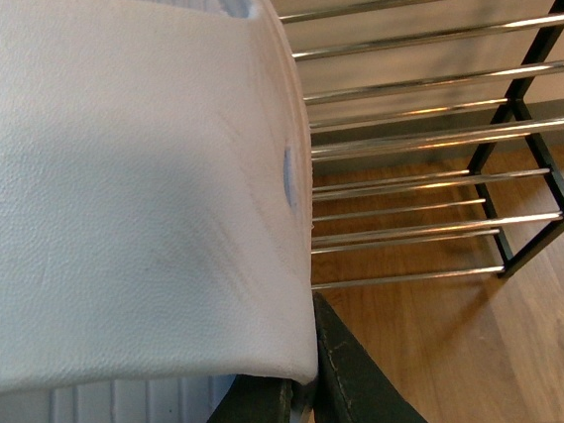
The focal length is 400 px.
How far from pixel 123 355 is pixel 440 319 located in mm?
568

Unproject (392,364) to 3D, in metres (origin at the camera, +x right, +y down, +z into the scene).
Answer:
(0.147, 0.204, 0.527)

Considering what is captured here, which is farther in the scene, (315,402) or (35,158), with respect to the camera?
(315,402)

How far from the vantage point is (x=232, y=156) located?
0.07 metres

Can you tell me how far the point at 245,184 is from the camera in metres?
0.07

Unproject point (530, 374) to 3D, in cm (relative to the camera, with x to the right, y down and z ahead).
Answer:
(31.8, 20.9, 50.7)

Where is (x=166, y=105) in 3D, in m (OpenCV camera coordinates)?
(-0.019, -0.018, 0.065)

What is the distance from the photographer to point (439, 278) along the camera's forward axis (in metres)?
0.58

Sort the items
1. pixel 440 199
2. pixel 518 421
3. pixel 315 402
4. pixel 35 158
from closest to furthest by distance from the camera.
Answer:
pixel 35 158 → pixel 315 402 → pixel 518 421 → pixel 440 199

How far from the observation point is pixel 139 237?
2.34 inches

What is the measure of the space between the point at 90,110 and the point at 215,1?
4.4cm

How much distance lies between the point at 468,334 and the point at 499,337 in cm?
3.9

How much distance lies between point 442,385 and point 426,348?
49 millimetres

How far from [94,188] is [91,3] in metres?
0.03

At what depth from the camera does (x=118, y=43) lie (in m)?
0.07

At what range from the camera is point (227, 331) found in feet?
0.20

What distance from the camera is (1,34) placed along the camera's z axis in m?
0.06

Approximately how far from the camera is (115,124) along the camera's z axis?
0.203 feet

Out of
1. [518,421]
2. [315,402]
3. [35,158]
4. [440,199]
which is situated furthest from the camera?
[440,199]

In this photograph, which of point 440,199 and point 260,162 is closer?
point 260,162

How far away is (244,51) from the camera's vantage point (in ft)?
0.26

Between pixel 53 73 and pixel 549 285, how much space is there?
0.66 metres

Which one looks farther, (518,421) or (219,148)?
(518,421)
